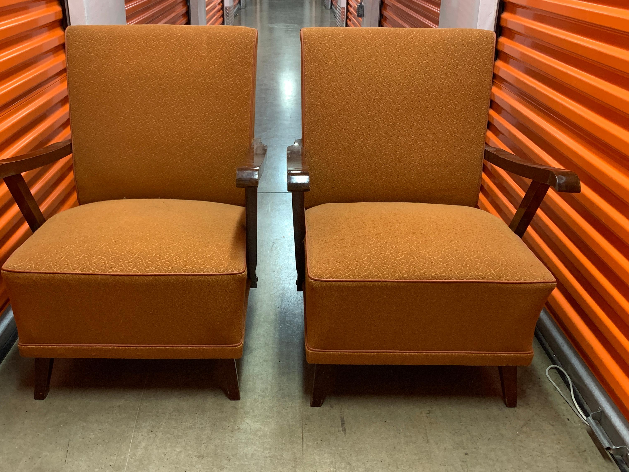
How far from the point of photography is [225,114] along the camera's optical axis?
1.86 metres

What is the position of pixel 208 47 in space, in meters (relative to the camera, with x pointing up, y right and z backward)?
(0.63, -0.35, -1.84)

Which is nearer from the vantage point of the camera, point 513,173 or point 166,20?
point 513,173

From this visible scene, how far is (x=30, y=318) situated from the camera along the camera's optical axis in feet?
4.98

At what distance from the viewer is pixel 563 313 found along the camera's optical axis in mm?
1921

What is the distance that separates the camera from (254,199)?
161 cm

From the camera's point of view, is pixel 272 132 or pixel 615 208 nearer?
pixel 615 208

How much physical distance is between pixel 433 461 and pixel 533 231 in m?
1.02

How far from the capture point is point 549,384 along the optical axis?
185 centimetres

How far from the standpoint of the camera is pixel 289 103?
4725mm

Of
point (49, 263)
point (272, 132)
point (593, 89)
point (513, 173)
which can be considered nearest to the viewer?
point (49, 263)

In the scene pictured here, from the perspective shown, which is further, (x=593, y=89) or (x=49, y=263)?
(x=593, y=89)

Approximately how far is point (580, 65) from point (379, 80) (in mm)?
647

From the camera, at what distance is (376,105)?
6.15 ft

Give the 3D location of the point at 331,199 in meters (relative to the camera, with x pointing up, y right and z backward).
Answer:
(0.13, 0.06, -1.96)

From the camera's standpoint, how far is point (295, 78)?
5440mm

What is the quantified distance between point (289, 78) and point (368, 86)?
3.74m

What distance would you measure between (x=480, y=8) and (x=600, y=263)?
4.34ft

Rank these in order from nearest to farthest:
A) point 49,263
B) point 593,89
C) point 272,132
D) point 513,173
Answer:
point 49,263
point 593,89
point 513,173
point 272,132

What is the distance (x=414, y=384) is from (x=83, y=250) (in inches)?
43.2

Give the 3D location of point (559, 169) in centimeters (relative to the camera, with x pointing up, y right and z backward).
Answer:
(19, 70, -164)

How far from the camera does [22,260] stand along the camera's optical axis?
148 cm

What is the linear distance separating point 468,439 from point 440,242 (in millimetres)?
570
